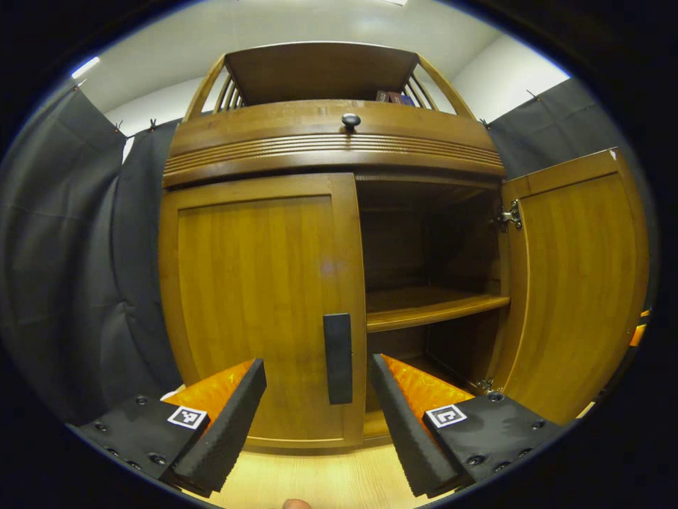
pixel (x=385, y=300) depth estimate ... 45.9 cm
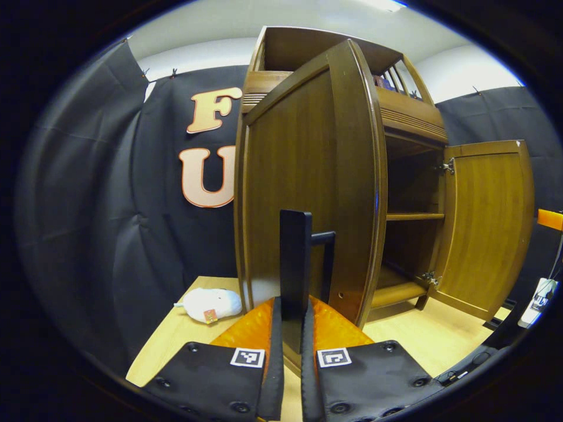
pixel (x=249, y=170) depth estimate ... 34.0 cm
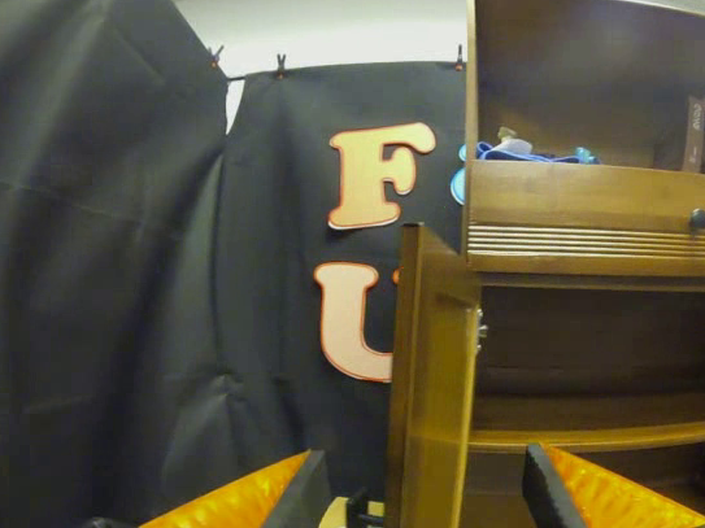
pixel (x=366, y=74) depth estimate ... 116.1 cm
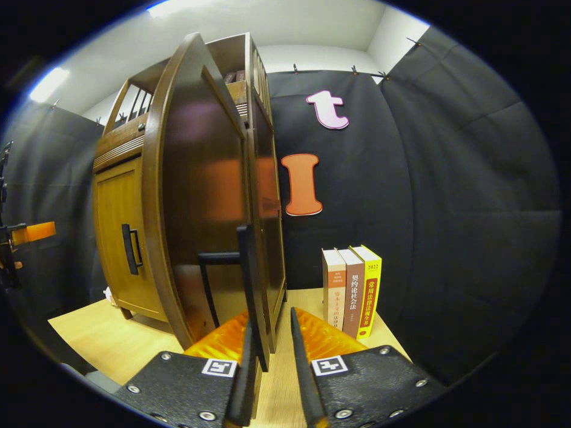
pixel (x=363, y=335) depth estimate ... 41.5 cm
